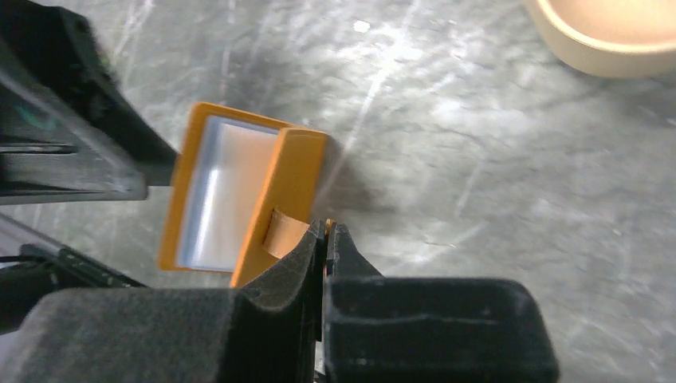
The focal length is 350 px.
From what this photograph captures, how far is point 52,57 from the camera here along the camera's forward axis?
0.634 ft

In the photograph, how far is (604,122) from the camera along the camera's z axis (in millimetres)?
153

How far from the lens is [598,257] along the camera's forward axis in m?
0.15

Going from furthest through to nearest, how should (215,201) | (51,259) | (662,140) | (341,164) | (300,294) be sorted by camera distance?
1. (51,259)
2. (341,164)
3. (215,201)
4. (662,140)
5. (300,294)

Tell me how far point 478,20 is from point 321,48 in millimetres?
97

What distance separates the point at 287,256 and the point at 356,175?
0.11 metres

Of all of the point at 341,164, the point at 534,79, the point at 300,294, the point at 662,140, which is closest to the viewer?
the point at 300,294

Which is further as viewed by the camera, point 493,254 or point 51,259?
point 51,259

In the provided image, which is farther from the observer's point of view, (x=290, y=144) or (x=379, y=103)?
(x=379, y=103)

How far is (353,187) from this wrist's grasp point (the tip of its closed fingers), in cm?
6.9

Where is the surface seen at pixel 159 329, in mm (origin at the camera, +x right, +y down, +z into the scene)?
(-17, 13, 31)

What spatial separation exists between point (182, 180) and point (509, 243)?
0.578ft

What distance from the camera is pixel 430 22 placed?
19.1 cm

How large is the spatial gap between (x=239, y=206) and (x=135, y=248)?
0.20 meters

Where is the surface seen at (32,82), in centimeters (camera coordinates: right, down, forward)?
(-13.9, -4.8, 15.3)

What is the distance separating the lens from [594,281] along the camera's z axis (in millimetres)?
155

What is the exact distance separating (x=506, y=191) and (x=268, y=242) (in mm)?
121

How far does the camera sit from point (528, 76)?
16.7cm

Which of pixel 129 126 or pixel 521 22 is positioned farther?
pixel 129 126

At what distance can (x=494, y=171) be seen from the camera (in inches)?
6.89

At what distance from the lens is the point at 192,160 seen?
0.19m

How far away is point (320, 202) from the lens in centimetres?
22.7

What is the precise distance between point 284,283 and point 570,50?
0.456ft

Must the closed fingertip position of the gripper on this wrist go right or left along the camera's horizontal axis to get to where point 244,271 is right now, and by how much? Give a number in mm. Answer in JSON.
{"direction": "left", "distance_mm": 42}

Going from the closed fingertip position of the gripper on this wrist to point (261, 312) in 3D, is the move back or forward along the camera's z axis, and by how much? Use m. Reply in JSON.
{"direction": "back", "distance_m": 0.108}

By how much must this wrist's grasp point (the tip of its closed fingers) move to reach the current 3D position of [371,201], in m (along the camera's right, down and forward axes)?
(0.022, -0.012, 0.060)

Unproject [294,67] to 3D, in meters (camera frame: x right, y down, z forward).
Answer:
(-0.034, -0.084, 0.237)
